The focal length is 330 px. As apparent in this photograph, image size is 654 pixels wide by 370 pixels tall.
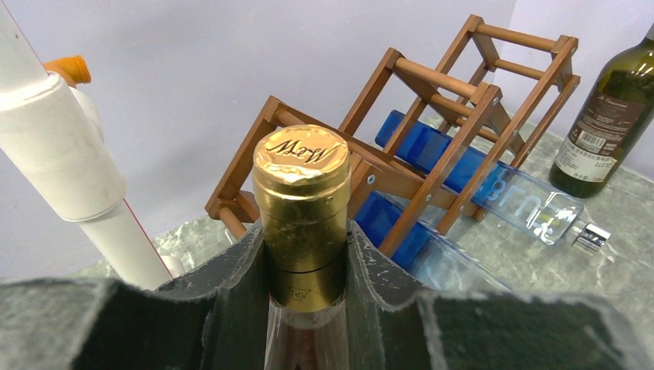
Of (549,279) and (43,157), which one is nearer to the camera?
(43,157)

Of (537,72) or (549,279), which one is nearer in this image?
(549,279)

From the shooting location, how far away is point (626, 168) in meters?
0.543

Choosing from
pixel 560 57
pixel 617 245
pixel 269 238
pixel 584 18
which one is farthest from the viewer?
pixel 584 18

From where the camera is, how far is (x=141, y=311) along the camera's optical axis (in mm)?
32

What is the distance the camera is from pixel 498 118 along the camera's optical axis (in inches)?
13.50

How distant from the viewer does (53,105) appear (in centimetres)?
13.6

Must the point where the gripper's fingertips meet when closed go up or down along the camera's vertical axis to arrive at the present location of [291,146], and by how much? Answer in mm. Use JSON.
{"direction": "up", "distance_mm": 30}

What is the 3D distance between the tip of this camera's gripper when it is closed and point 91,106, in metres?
0.133

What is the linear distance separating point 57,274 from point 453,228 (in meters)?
0.557

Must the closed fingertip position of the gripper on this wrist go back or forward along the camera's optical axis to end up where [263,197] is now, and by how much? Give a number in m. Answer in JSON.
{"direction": "back", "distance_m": 0.047}

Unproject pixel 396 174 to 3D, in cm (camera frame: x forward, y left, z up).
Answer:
(26.7, -5.6, 1.0)

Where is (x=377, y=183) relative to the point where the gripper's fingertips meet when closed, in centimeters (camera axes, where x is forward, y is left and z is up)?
(10.2, -4.5, 2.0)

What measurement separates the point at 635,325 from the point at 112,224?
509 millimetres

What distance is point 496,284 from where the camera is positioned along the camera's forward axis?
297 millimetres

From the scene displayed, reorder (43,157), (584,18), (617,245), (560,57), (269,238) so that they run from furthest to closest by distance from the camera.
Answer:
(584,18) → (617,245) → (560,57) → (43,157) → (269,238)

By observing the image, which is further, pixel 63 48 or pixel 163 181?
pixel 163 181

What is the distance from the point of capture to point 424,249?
0.347 metres

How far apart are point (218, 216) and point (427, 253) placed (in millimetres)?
212

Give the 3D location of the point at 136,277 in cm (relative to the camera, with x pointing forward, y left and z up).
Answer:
(20.8, 11.9, -5.7)

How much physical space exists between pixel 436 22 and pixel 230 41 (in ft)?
1.176

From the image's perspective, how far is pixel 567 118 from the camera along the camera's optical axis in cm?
64.0

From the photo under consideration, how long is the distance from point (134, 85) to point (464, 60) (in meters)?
0.589

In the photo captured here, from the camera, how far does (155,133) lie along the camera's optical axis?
42.7 cm

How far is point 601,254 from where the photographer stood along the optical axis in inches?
16.89

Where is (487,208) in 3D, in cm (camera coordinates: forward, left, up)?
(42.0, -20.5, -2.7)

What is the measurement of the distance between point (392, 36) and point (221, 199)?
39.5 cm
